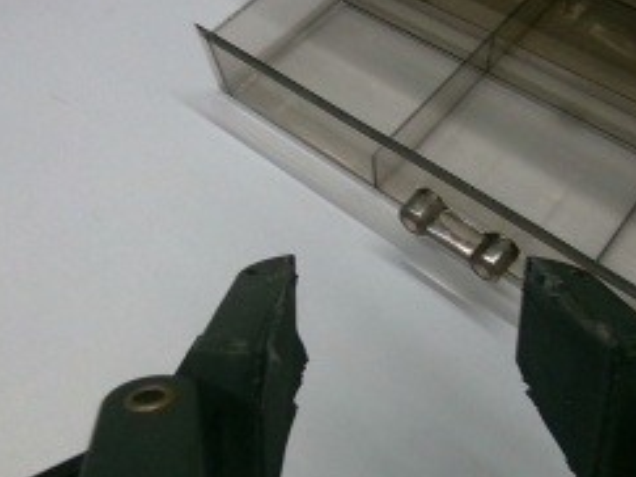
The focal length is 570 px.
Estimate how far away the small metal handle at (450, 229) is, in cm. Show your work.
Physical size ≈ 3.4 cm
Endpoints: (409, 201), (507, 267)
Size in pixels = √((507 - 409)² + (267 - 201)²) = 118 px
Depth = focal length · physical size / size in pixels = 570 · 3.4 / 118 = 16.4 cm
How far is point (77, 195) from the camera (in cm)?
19.9
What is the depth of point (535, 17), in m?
0.226
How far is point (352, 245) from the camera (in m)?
0.182
